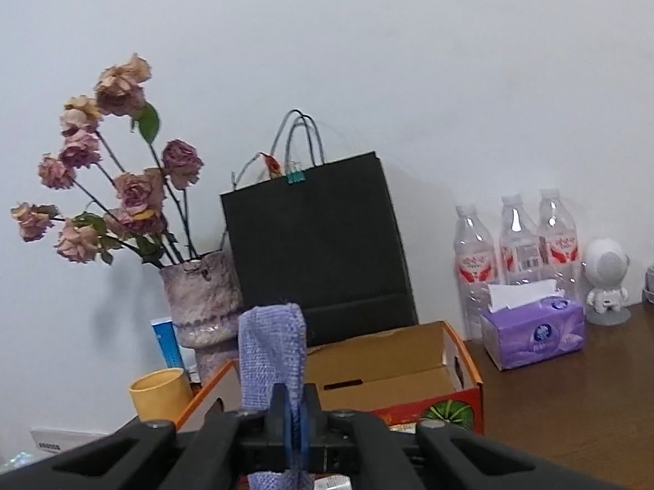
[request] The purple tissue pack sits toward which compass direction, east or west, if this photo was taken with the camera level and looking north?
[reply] East
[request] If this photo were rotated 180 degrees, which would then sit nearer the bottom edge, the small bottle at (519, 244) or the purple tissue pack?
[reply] The small bottle
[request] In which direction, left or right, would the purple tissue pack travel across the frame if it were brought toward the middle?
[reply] Left
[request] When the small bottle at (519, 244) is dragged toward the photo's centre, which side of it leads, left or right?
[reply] Left
